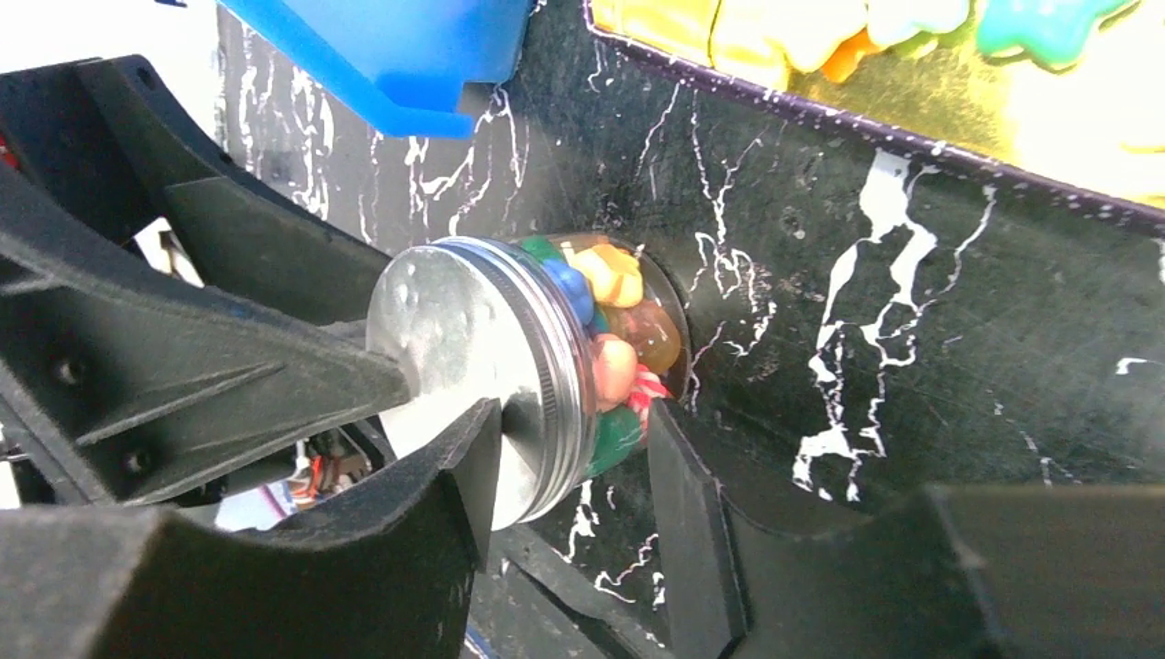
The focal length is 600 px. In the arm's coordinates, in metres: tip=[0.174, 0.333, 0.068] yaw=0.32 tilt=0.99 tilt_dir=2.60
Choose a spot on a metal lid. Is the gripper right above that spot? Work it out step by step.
Metal lid: pixel (471, 321)
Where the gripper would land: (576, 411)
Error right in the picture ≈ -0.021 m
Error up in the picture ≈ 0.022 m
Picture right, in the arm's axes = (cos(yaw), sin(yaw)) = (cos(0.32), sin(0.32)) = (0.949, 0.315)
Picture up, in the arm's axes = (-sin(yaw), cos(yaw)) = (-0.315, 0.949)
Move = error right × picture right + error up × picture up = -0.021 × (0.949, 0.315) + 0.022 × (-0.315, 0.949) = (-0.027, 0.014) m
Goal = tip + move = (0.174, 0.333) + (-0.027, 0.014) = (0.147, 0.347) m
Length of the move = √((-0.027)² + 0.014²) = 0.030 m
Lined up (within 0.02 m)? 0.030 ≥ 0.02, so no
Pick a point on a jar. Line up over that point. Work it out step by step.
Jar: pixel (536, 321)
Where the gripper would land: (576, 411)
Error right in the picture ≈ -0.005 m
Error up in the picture ≈ 0.024 m
Picture right, in the arm's axes = (cos(yaw), sin(yaw)) = (cos(0.32), sin(0.32)) = (0.949, 0.315)
Picture up, in the arm's axes = (-sin(yaw), cos(yaw)) = (-0.315, 0.949)
Move = error right × picture right + error up × picture up = -0.005 × (0.949, 0.315) + 0.024 × (-0.315, 0.949) = (-0.012, 0.021) m
Goal = tip + move = (0.174, 0.333) + (-0.012, 0.021) = (0.162, 0.354) m
Length of the move = √((-0.012)² + 0.021²) = 0.024 m
Lined up before the move (within 0.02 m)? 0.024 ≥ 0.02, so no
